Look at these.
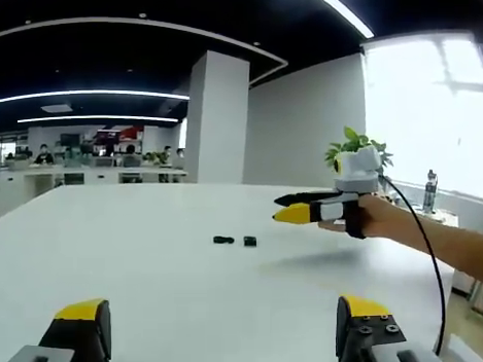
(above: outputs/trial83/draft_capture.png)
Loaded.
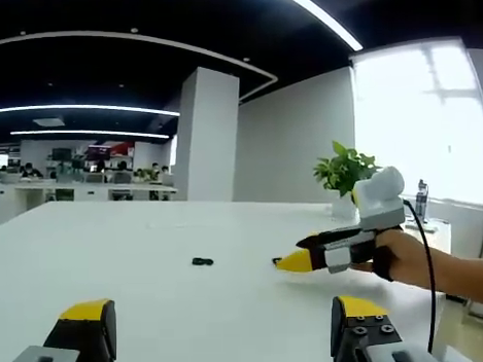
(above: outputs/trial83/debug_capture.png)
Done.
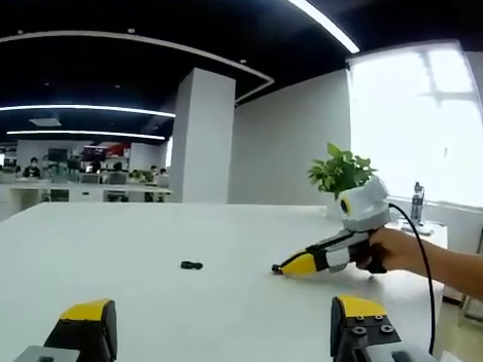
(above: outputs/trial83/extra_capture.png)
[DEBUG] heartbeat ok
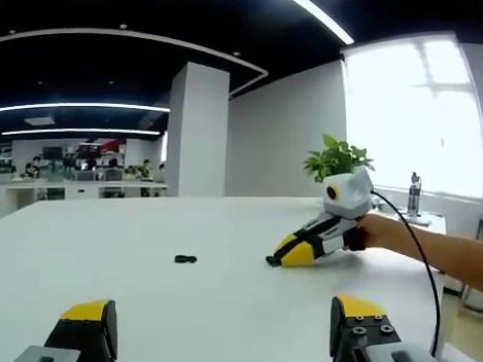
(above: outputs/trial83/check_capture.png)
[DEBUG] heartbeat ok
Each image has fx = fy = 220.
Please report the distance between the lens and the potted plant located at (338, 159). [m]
~0.97 metres

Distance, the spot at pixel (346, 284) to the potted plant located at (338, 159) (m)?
~0.83 metres

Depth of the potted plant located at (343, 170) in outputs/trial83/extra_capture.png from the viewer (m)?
~0.96 metres

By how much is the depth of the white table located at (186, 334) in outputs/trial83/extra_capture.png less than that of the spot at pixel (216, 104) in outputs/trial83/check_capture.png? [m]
3.01 metres

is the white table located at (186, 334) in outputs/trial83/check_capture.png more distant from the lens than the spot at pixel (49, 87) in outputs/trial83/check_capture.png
no

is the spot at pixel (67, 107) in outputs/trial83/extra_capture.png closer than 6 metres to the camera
yes

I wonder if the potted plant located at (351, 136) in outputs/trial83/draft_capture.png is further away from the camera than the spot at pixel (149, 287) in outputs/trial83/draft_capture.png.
yes

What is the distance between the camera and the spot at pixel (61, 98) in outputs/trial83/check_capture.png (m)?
~3.34 metres

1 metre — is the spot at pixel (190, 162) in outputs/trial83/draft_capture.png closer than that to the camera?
no

